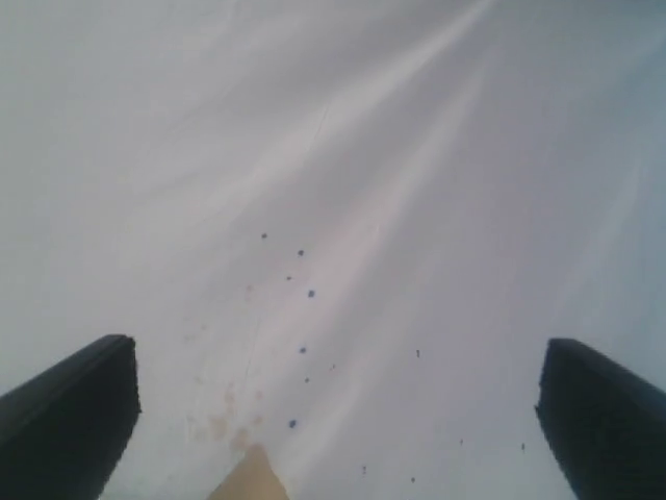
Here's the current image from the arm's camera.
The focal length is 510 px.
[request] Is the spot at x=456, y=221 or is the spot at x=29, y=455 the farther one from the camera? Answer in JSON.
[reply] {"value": "spot at x=456, y=221"}
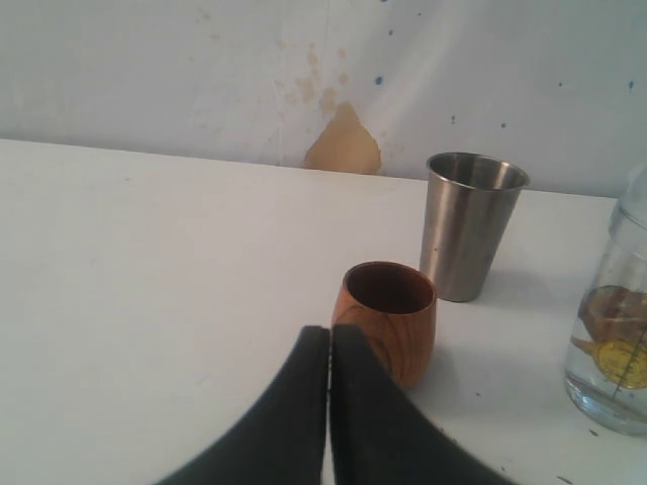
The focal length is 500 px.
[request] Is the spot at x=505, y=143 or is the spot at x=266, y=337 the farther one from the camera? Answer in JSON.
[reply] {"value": "spot at x=505, y=143"}
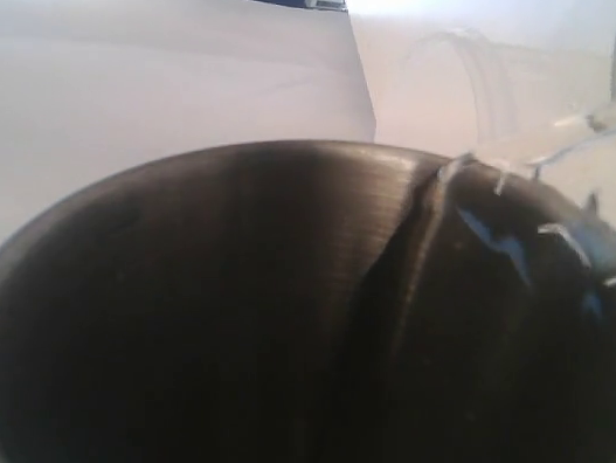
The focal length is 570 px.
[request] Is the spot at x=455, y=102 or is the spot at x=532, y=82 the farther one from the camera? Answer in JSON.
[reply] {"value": "spot at x=455, y=102"}
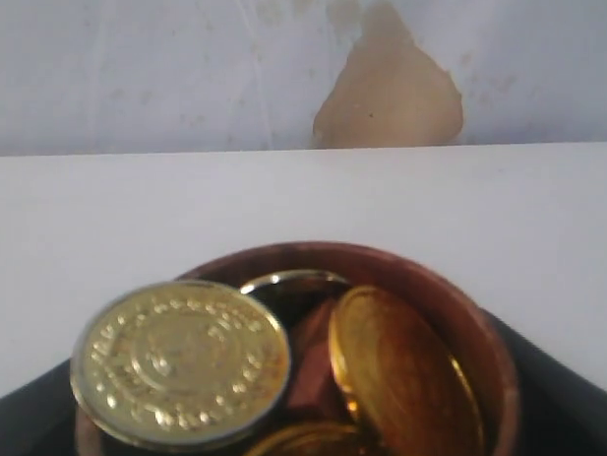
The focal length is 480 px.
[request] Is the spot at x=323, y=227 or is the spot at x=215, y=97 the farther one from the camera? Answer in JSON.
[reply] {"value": "spot at x=215, y=97"}
